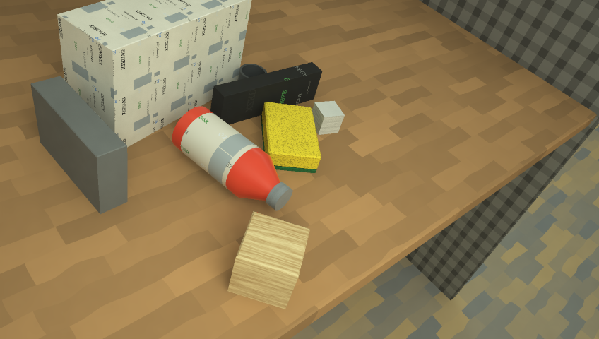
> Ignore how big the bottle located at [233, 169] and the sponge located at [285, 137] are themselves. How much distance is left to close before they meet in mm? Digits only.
17
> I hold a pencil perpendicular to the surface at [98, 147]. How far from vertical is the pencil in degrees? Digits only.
0
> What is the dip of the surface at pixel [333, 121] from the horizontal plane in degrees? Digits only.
90
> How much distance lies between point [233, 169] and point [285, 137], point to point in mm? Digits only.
110
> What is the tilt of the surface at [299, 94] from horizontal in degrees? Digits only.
90
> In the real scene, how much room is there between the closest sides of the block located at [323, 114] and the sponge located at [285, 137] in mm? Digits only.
6
